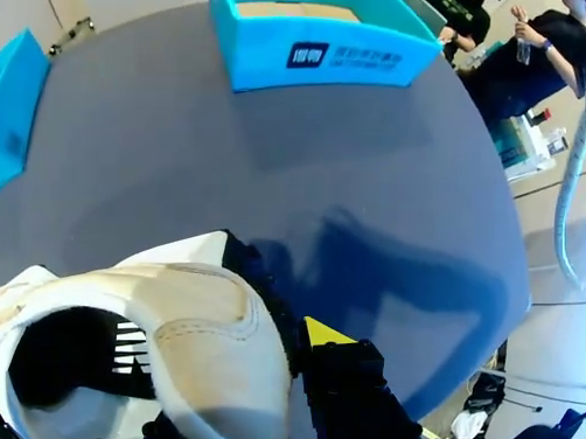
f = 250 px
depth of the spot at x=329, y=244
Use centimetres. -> about 32.2cm
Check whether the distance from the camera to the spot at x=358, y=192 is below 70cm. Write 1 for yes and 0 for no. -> 1
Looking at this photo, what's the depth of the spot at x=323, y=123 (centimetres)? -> about 36.1cm
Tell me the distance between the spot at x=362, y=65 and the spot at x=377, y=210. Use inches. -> about 9.7in
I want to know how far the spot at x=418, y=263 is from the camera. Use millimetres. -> about 352mm
